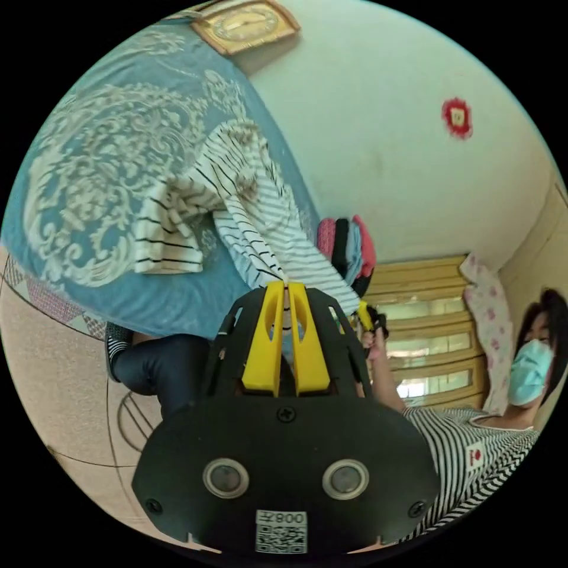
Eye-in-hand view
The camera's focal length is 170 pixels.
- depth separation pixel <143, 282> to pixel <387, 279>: 5.1ft.
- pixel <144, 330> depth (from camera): 0.8ft.
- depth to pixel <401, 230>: 4.4ft.
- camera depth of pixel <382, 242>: 5.1ft.
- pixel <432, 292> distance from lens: 4.7ft.
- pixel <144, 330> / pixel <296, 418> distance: 1.0ft.
